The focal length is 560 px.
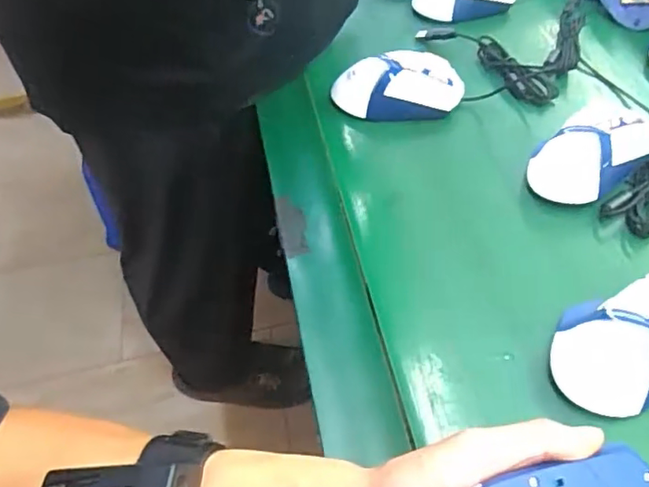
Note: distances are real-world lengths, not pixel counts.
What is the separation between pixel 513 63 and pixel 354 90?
0.179m

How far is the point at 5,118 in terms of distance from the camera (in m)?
1.913

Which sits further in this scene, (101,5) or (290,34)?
(290,34)

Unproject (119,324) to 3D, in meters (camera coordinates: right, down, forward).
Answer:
(-0.478, 0.190, 1.387)

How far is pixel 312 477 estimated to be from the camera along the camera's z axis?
0.936ft

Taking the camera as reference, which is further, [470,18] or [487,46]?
[470,18]

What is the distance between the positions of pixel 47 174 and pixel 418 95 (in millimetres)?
1495

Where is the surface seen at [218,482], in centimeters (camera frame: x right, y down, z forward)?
(-5.2, 12.0, 29.3)

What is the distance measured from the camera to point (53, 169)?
5.648ft

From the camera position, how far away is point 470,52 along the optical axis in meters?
0.597

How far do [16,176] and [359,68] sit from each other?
1551 millimetres

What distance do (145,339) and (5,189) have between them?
2.493 feet

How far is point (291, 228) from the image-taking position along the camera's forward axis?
0.442 meters

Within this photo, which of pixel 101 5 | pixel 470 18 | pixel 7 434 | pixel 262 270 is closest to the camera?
pixel 7 434

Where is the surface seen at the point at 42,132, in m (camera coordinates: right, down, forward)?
(-0.853, -0.342, 1.792)

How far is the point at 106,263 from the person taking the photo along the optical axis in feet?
4.848

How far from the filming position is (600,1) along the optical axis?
2.133 feet

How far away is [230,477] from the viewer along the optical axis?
295 millimetres

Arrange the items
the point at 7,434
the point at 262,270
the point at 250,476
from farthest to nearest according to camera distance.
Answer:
the point at 262,270 > the point at 7,434 > the point at 250,476

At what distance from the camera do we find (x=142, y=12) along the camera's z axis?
488 mm

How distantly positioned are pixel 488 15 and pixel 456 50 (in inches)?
3.74

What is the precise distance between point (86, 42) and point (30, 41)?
0.195ft

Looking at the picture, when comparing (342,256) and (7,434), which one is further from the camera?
(342,256)
